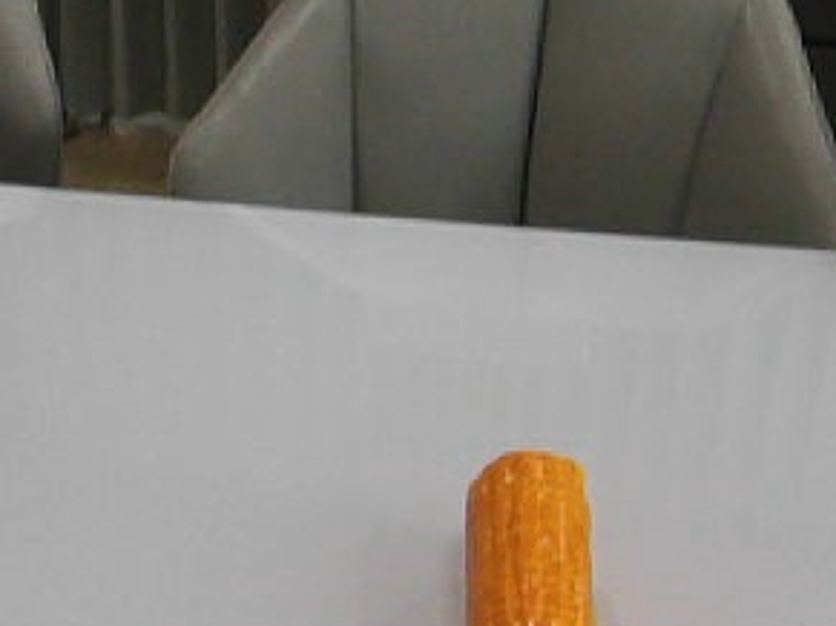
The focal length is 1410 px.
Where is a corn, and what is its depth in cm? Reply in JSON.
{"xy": [527, 501], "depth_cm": 47.5}
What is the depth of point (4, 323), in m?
0.702
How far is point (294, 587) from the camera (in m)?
0.494
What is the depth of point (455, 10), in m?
1.016
